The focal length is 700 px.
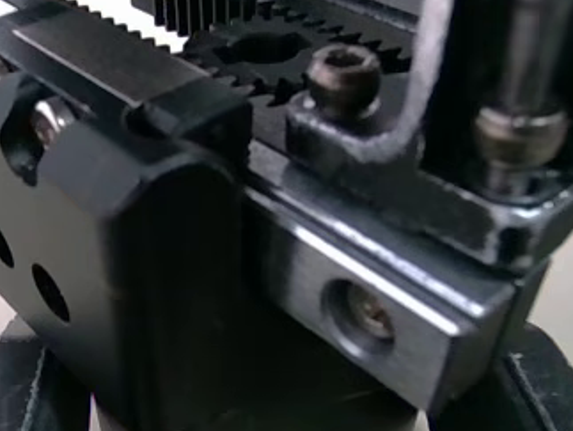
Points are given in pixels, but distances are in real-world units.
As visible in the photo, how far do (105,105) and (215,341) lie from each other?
0.073 feet

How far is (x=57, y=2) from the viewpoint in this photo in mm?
70

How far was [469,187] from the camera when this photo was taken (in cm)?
5.4

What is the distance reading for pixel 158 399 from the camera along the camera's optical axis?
0.06m

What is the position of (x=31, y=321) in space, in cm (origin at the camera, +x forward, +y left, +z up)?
(6.8, 2.6, -1.1)

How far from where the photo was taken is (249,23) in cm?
7.4

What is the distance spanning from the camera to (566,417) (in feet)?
0.21

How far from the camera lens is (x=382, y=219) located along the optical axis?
0.183ft

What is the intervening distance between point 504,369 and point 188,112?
4.1 centimetres

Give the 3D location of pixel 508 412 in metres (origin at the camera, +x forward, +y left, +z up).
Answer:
(0.069, -0.021, -0.019)

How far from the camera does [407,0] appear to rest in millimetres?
75

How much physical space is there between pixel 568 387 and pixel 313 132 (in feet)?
0.12

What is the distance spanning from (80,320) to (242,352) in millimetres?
15

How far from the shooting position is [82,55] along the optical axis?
6.1 centimetres

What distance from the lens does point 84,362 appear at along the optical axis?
0.206 feet

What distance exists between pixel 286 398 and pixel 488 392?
0.067 feet

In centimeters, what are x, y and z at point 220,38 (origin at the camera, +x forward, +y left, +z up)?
(7.2, 0.7, 1.8)

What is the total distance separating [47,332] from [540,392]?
0.05 m
